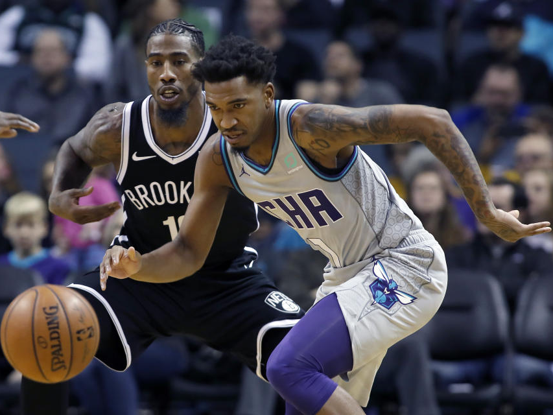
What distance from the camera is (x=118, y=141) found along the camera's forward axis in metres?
8.87

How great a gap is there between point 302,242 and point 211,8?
5.62m

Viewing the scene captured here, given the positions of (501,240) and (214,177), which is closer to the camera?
(214,177)

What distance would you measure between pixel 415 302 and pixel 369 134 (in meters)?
0.88

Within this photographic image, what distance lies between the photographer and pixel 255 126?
7549 mm

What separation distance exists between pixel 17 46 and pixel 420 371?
24.4 ft

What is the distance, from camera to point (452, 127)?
7.23 m

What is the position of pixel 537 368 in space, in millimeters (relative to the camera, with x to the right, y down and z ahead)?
(1902, 1176, 12455)

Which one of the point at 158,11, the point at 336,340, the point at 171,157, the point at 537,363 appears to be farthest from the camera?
the point at 158,11

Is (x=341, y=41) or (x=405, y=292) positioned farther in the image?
(x=341, y=41)

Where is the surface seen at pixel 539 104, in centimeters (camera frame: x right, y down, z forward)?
(262, -103, 1706)

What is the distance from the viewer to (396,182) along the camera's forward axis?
14.9 metres

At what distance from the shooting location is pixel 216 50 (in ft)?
24.8

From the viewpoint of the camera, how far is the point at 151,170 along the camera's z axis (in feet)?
28.9

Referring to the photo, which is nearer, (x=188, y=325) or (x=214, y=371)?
(x=188, y=325)

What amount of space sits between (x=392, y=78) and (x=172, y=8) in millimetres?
2548

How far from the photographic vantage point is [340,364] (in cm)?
742

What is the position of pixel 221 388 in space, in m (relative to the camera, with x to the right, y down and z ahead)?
(-0.41, 1.33, 12.60)

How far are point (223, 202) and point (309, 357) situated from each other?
1.25 meters

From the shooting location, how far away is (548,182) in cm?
1353

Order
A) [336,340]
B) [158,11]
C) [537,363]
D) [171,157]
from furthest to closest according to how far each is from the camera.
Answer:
[158,11] > [537,363] > [171,157] > [336,340]

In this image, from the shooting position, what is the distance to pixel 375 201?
7754 millimetres

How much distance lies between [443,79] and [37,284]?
21.7 feet
